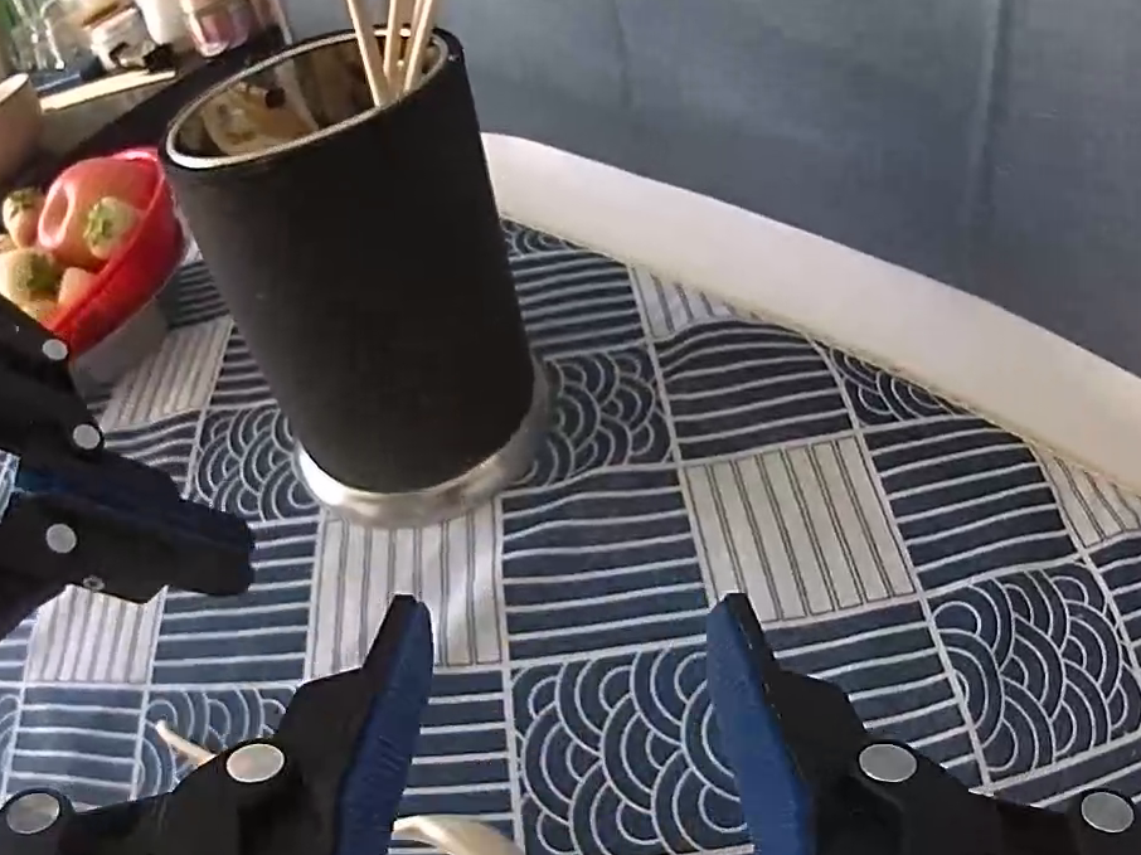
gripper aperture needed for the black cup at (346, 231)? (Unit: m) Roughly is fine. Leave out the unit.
0.10
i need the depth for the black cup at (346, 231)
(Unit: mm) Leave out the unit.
216
